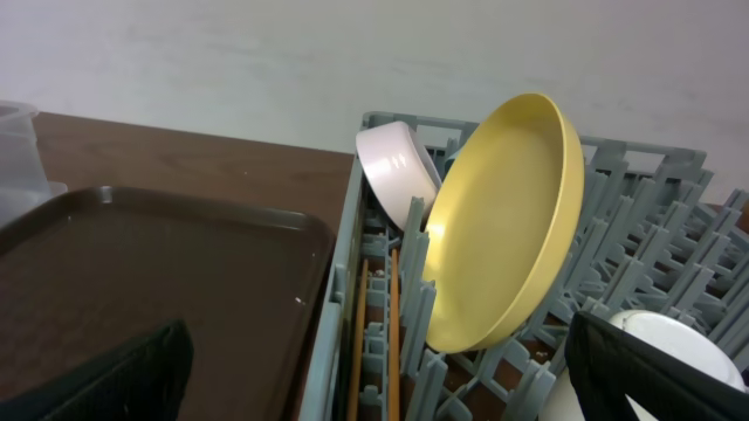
What's the depth to the white bowl seen at x=402, y=174? Answer in inches. Number only.

13.4

Estimate how far from the lens the yellow plate seen at x=506, y=211 is. Answer in inches. Number only.

10.9

Measure the sideways offset of the black tray seen at x=125, y=259 from the jaws. Answer in inches. Number only. Positive means right.

-9.0

Project the fingertip-to-black tray seen at x=125, y=259 vector onto the approach axis: how long is it? Answer in inches. Number only.

8.8

From the wrist camera, does the yellow plate seen at x=506, y=211 show up left or right of the gripper?

right

Tell me which way, left or right, the TCP should go for the white bowl seen at x=402, y=174.

right

